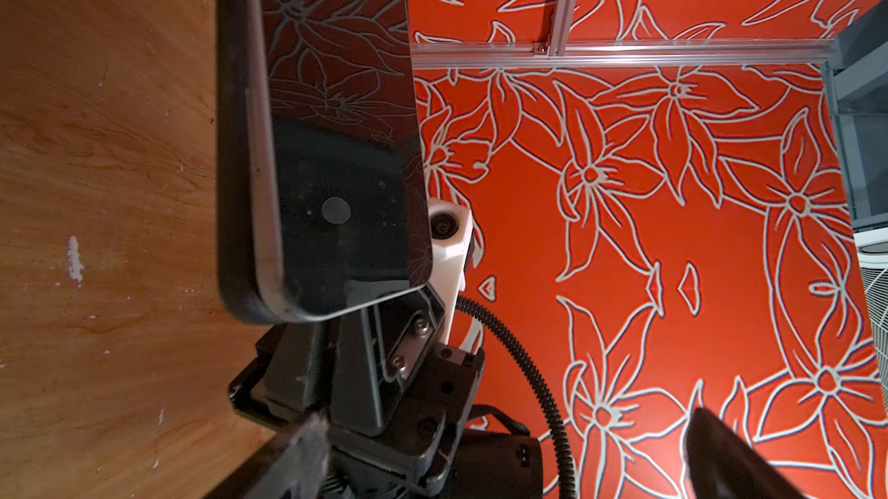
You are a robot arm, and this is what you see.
- gripper-frame vertical shift to the phone seen at (x=322, y=182): 0.05 meters up
- forward gap from the jaw tips along the gripper's axis to the phone seen at (x=322, y=182): 0.03 meters
- the phone seen at (x=322, y=182) sideways correction: 0.05 meters to the left
